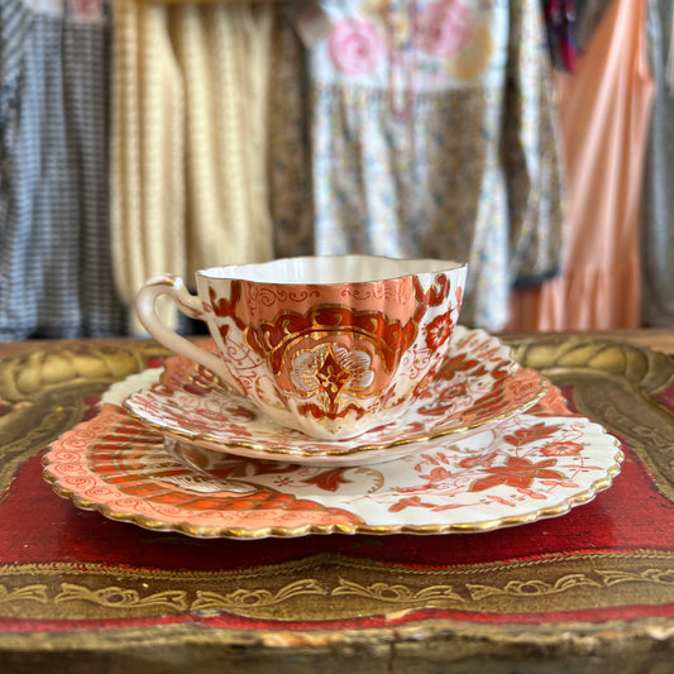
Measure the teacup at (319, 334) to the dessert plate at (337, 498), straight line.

About 5.2cm.

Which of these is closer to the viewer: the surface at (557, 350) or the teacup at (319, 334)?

The teacup at (319, 334).

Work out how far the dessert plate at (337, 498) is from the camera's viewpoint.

About 30.0cm.

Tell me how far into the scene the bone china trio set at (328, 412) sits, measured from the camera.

About 33.5cm.

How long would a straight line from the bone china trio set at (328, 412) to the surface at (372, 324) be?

About 3.2cm.

